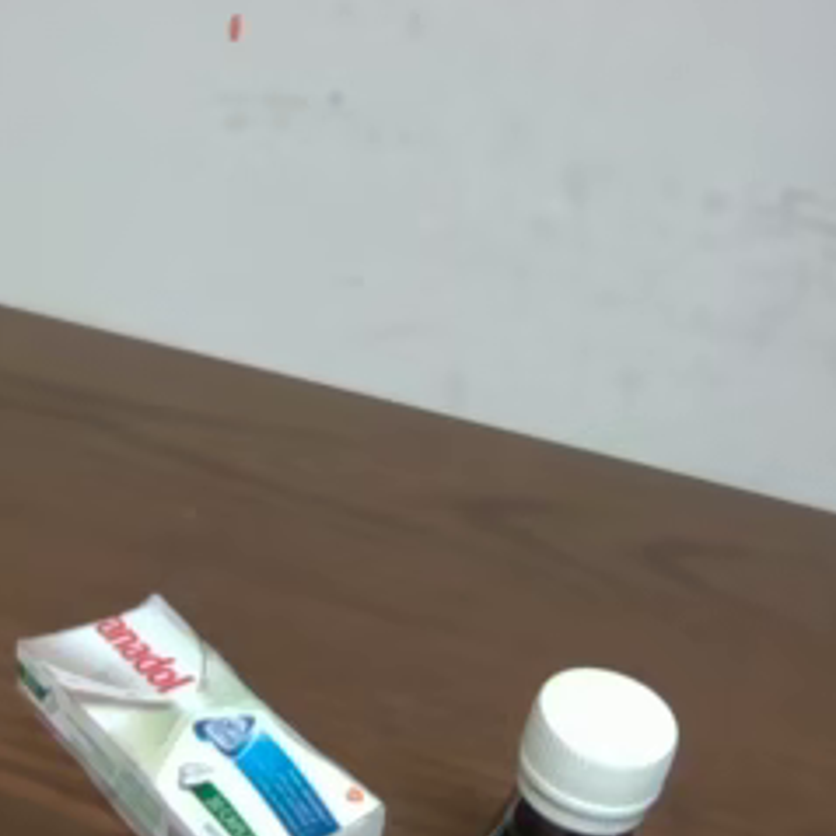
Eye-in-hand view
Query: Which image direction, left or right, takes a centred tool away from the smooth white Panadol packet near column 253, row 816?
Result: right
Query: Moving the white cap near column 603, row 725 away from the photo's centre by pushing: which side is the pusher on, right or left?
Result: left
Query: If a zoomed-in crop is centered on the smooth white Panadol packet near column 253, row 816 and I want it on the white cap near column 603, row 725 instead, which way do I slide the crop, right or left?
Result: right
